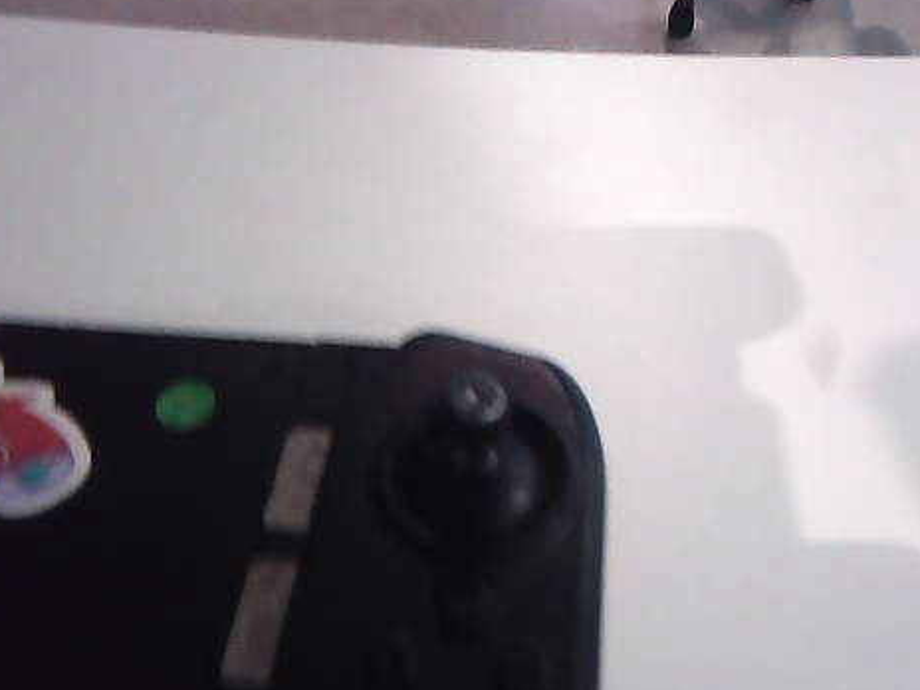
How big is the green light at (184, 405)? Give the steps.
Actual span ≈ 1.0 cm
Edge pixels: (155, 405), (215, 405)
Span in the image = 215 - 155 = 60 px
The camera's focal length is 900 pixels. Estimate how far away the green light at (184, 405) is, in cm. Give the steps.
Depth = focal length × actual span / span in the image = 900 × 1.0 / 60 = 15.0 cm
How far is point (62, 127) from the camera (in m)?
0.24
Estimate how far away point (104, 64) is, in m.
0.26
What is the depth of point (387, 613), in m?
0.12
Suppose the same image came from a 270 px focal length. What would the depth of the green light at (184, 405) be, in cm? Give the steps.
Depth = focal length × actual span / span in the image = 270 × 1.0 / 60 = 4.5 cm
